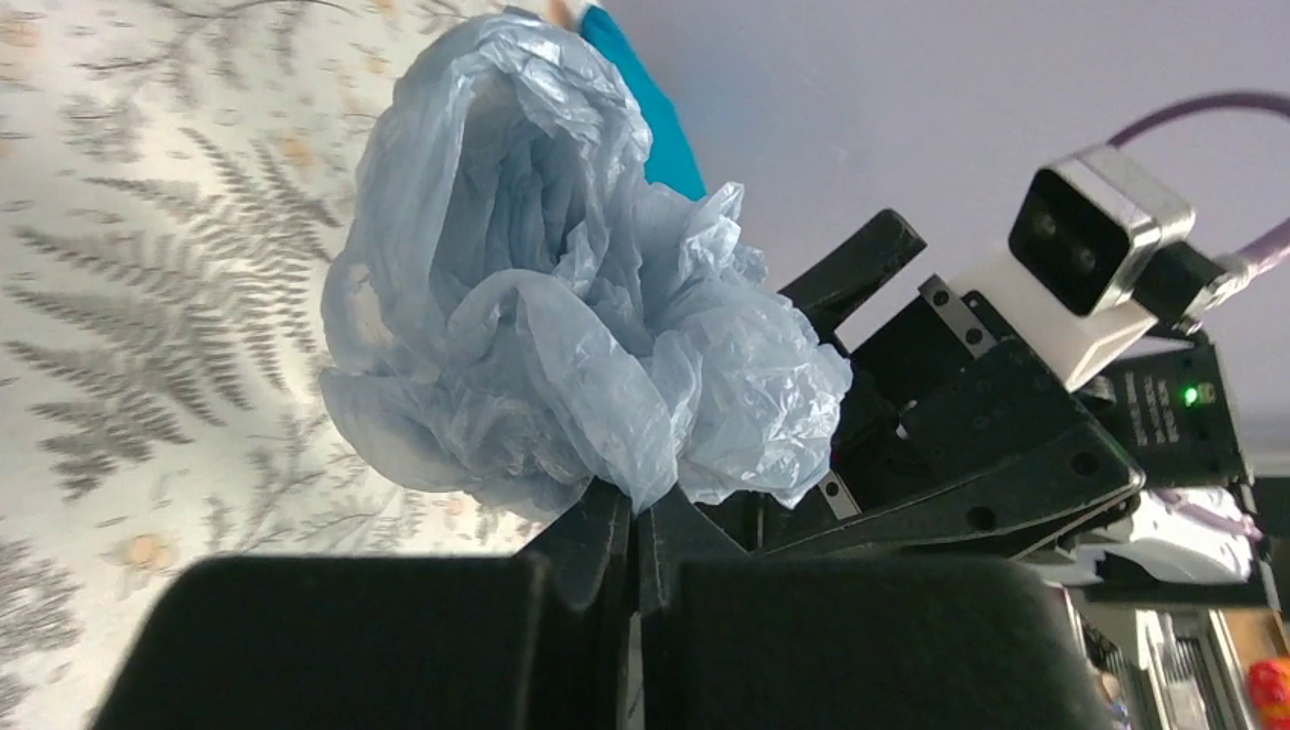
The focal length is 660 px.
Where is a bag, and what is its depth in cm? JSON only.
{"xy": [566, 345], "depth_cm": 11.7}
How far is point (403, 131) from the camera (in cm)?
12.4
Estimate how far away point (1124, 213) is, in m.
0.193
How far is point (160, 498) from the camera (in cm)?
23.4
